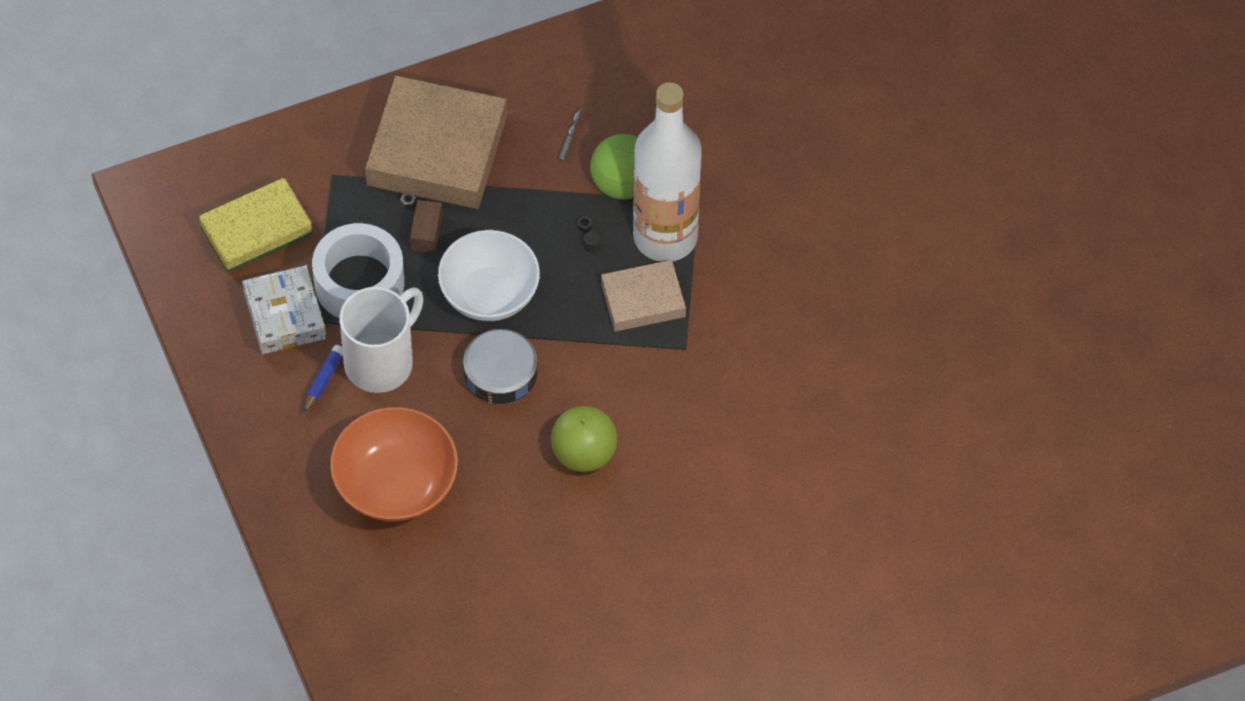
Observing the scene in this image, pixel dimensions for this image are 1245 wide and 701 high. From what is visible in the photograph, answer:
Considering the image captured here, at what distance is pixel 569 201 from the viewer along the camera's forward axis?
5247mm

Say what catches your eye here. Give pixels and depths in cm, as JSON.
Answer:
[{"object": "box", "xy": [284, 310], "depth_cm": 514.1}, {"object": "bottle", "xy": [666, 181], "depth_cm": 505.2}]

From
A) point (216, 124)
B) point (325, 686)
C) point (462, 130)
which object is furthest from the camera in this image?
point (216, 124)

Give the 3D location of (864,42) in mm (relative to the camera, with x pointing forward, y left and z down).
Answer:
(5365, -292, -372)

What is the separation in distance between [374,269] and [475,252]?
0.120 metres

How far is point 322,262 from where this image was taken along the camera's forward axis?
5.146 meters

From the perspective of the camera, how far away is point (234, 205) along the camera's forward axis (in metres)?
5.213

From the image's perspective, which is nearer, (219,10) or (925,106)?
(925,106)

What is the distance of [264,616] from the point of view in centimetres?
584.1

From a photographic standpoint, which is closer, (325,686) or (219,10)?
(325,686)

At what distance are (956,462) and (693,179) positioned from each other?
0.442 metres

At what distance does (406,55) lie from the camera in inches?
247.40

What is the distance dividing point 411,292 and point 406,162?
0.212 m

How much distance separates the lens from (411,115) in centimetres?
525.8

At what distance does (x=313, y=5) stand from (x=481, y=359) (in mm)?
1353

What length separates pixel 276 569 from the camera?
5.004 meters

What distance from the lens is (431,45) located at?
6293 millimetres

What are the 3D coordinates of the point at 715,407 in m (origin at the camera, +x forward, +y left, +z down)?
(5.112, -0.107, 0.066)
